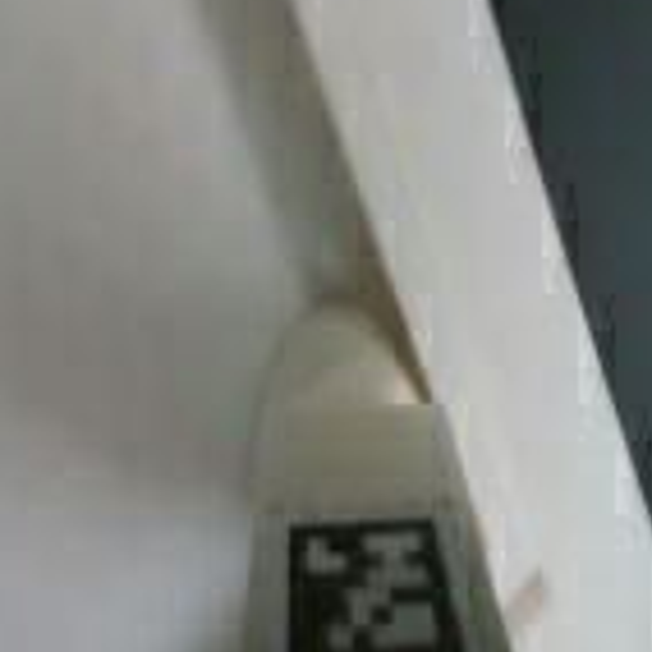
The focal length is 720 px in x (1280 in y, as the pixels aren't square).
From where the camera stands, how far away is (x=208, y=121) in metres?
0.145

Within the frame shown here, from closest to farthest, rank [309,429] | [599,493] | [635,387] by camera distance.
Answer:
[309,429] < [599,493] < [635,387]

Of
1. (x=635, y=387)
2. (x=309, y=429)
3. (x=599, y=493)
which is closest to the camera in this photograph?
(x=309, y=429)

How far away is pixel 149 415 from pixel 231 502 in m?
0.020

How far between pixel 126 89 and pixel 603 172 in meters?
0.099

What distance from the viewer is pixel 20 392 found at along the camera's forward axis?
14.8 centimetres

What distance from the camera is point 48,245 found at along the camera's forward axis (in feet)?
0.475

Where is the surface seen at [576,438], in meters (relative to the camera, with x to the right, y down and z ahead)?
(0.045, 0.012, 0.131)

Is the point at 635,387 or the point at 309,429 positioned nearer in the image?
the point at 309,429

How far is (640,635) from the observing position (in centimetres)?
13.8

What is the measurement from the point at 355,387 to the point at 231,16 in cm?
4.8

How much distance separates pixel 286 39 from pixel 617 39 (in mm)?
69

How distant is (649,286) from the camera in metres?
0.160

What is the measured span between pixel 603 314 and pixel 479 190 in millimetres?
51

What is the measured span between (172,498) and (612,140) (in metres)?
0.103

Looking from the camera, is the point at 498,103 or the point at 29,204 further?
the point at 29,204

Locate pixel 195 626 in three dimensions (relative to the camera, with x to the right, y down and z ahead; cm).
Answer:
(-2.9, 3.7, 15.9)

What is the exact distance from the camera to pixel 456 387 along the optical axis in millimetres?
129

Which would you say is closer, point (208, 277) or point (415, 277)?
point (415, 277)

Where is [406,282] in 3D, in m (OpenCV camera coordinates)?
(0.014, -0.004, 0.126)

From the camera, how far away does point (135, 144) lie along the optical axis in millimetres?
144

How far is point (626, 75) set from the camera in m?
0.154

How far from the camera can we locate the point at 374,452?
10.4 centimetres
